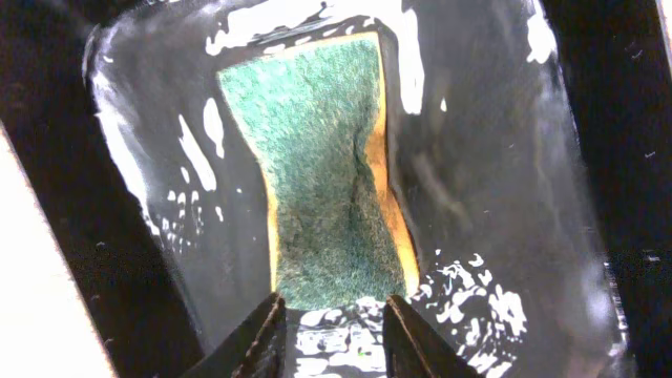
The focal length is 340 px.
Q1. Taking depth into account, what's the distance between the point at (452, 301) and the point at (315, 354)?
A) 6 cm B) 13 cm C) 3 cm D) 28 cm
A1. A)

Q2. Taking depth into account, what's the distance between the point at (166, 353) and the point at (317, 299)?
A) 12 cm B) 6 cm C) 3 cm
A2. B)

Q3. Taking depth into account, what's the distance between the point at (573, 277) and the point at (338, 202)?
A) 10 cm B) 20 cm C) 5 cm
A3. A)

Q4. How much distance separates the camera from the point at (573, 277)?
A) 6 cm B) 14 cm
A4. B)

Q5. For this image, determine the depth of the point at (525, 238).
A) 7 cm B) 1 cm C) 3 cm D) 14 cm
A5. D)

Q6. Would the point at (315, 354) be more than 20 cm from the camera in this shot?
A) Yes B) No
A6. B)

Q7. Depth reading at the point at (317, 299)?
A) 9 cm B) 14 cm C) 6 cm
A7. B)

